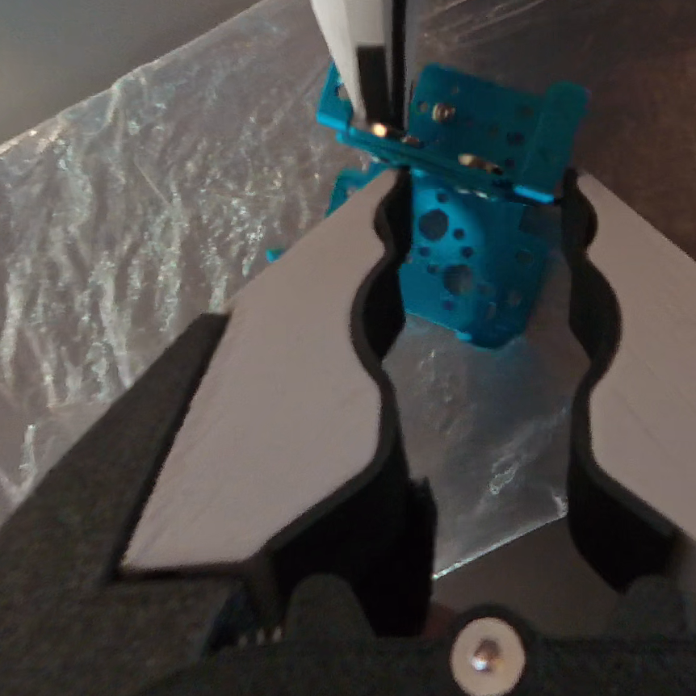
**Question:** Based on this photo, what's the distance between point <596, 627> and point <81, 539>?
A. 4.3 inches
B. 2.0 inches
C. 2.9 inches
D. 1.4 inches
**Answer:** A

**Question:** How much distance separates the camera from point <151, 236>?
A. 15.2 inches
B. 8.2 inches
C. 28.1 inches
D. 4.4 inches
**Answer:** B

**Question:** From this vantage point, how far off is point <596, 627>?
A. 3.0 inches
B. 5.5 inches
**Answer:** B

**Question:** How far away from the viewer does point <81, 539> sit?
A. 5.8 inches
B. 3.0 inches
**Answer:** B

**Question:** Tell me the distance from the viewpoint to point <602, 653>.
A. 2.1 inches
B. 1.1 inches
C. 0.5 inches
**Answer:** A

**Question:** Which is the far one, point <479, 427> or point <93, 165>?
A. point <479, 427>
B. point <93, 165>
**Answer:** B

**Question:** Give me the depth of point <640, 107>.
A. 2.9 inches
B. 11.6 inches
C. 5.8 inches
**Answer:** C

